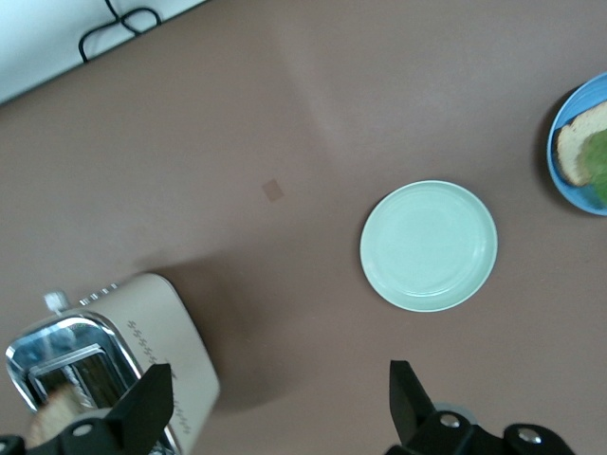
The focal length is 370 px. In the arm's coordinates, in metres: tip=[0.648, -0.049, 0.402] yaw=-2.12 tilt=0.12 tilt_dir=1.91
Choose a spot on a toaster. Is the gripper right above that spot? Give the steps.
Toaster: pixel (160, 322)
Where the gripper would land: (320, 222)
Gap right in the picture ~ -0.220 m
Gap up in the picture ~ -0.124 m
Picture right, in the arm's axes = (cos(yaw), sin(yaw)) = (cos(-2.12), sin(-2.12)) = (-0.522, -0.853)
Picture up, in the arm's axes = (-sin(yaw), cos(yaw)) = (0.853, -0.522)
Move = gap right * picture right + gap up * picture up = -0.220 * (-0.522, -0.853) + (-0.124) * (0.853, -0.522) = (0.009, 0.252) m
Target = tip + move = (0.648, -0.049) + (0.009, 0.252) = (0.657, 0.203) m
Distance to move = sqrt(0.009**2 + 0.252**2) = 0.252 m
Lined up (within 0.02 m)? 0.252 >= 0.02, so no
